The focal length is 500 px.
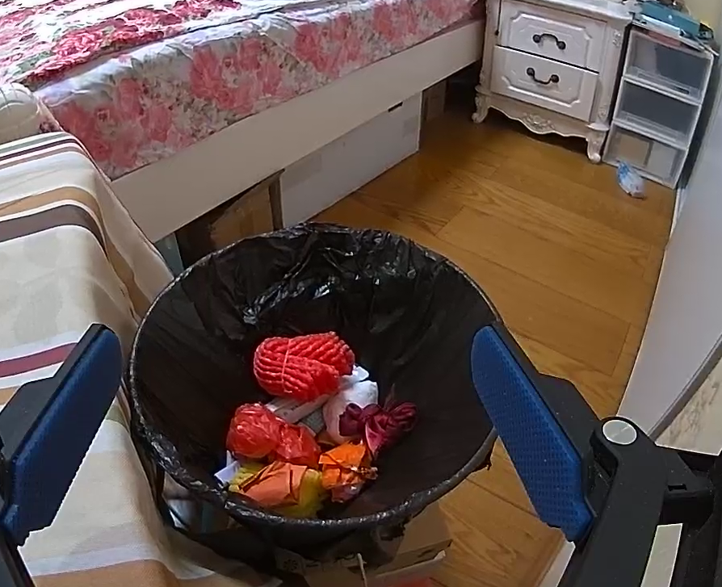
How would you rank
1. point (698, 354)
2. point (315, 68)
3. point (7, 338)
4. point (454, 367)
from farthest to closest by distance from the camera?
point (315, 68) → point (698, 354) → point (454, 367) → point (7, 338)

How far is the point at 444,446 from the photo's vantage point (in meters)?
0.335

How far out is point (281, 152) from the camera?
3.502ft

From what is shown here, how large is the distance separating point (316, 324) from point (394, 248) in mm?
94

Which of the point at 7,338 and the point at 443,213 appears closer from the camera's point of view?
the point at 7,338

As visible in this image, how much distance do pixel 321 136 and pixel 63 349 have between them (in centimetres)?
101.5

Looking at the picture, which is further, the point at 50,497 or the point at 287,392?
the point at 287,392

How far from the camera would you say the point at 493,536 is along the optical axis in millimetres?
758

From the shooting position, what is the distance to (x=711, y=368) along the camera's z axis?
43.3 centimetres

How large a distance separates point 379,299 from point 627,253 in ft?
3.686

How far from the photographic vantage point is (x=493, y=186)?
1498mm

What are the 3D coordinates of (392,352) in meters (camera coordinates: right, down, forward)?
(0.027, 0.051, 0.430)

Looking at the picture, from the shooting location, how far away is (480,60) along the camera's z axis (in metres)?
1.704

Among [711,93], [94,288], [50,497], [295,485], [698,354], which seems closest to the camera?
[50,497]

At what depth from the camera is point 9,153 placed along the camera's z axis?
0.395 m

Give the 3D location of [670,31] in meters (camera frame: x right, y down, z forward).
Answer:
(1.025, -0.755, 1.199)

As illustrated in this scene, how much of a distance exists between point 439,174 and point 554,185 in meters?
0.386

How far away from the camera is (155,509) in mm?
221

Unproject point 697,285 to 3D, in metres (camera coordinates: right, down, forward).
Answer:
(0.536, 0.015, 0.663)

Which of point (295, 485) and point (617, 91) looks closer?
point (295, 485)

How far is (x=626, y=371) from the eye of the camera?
0.987 metres

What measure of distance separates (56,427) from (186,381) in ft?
0.988

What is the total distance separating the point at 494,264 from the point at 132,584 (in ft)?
3.856
